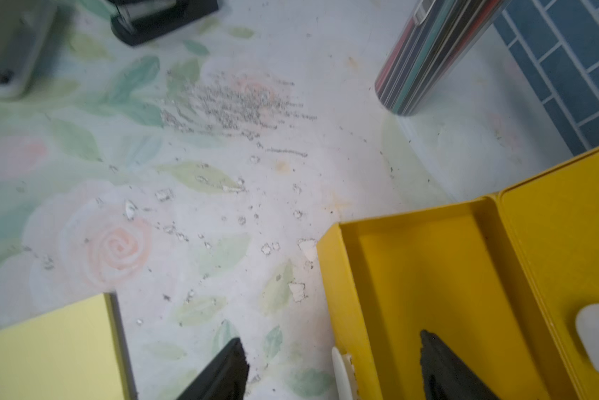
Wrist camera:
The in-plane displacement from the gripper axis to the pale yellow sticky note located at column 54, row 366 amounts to 17.2 cm left and 5.6 cm down.
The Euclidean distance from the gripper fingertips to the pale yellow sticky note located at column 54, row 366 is 18.3 cm.
